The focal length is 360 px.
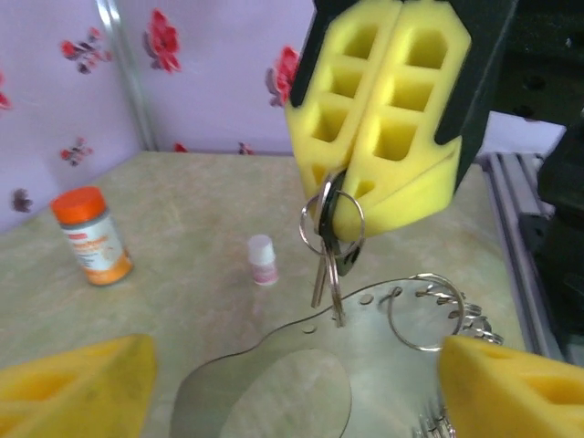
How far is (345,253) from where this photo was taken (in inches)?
4.22

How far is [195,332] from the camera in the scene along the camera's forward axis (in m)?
0.352

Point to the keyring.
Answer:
(392, 310)

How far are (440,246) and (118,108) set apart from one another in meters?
0.712

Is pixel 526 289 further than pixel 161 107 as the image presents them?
No

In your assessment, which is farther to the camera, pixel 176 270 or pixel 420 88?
pixel 176 270

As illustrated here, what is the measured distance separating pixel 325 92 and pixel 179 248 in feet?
1.358

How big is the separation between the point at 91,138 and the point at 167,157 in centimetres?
15.0

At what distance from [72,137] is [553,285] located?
0.787 m

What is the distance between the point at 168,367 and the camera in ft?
1.050

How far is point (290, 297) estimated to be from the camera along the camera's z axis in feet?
1.251

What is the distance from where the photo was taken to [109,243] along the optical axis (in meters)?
0.404

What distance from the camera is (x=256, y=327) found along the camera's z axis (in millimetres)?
350

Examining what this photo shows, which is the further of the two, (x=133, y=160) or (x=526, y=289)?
(x=133, y=160)

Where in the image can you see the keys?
(326,274)

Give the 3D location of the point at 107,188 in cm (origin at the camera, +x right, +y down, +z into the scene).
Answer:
(-34.4, -5.6, 66.4)

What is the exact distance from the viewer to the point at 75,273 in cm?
45.1

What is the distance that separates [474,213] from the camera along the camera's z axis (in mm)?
481

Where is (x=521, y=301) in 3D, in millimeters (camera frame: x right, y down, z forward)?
(224, 81, 347)
